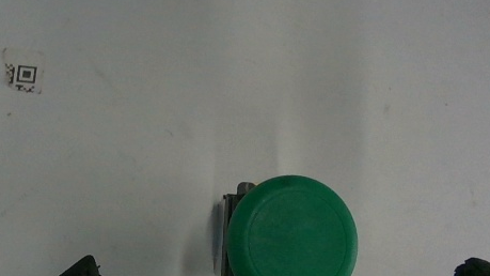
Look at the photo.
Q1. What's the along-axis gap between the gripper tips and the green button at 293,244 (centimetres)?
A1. Approx. 1.5 cm.

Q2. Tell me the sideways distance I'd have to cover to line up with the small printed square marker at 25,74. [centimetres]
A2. 10.4 cm left.

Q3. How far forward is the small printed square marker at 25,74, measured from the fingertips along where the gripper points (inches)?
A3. Approx. 4.2 in.

